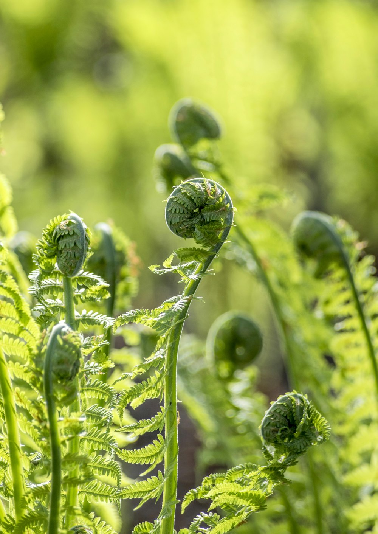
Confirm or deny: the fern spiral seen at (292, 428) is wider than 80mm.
No
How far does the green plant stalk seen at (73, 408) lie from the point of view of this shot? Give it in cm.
About 52.4cm.
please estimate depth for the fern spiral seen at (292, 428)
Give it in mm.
About 499mm.
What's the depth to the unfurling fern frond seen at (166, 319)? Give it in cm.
48.2cm, roughly.
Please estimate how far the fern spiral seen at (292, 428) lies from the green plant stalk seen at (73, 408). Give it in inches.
It comes to 5.2in.
